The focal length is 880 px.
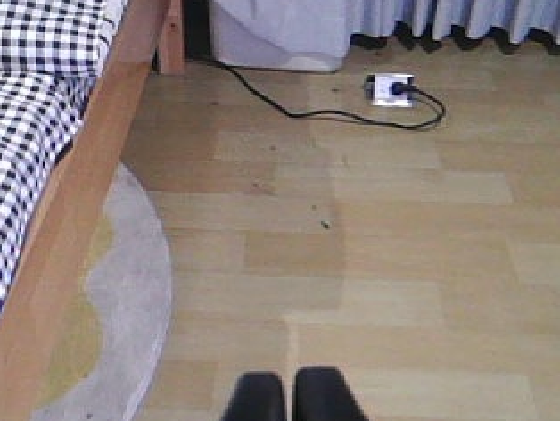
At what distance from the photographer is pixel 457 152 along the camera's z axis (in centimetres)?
197.8

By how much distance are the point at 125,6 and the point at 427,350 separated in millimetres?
738

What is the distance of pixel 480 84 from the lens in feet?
7.406

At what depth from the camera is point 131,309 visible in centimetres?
148.1

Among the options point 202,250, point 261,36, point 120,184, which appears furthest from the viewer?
point 261,36

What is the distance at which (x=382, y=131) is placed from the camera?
2.044m

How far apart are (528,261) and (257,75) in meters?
0.912

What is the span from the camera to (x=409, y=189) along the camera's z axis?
1.844 meters

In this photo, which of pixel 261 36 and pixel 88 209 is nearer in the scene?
pixel 88 209

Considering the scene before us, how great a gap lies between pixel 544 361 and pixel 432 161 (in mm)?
622

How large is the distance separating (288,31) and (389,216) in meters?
0.651

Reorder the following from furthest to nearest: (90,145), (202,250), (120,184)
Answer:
(120,184) > (202,250) > (90,145)

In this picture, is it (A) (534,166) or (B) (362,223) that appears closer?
(B) (362,223)

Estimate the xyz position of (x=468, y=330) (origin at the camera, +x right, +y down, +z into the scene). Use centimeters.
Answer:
(31.9, 20.4, 149.4)

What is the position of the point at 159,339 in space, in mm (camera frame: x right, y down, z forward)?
(-194, 209, 1429)

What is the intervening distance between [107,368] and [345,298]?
430mm

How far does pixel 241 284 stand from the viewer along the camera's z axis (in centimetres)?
157.0

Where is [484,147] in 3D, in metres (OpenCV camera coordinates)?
(0.463, -0.143, 1.998)

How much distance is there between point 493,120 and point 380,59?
0.397 m

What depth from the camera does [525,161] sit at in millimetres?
1958

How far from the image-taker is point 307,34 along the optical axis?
2.193m

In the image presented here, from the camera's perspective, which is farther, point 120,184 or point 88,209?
point 120,184

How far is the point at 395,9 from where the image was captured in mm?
2333
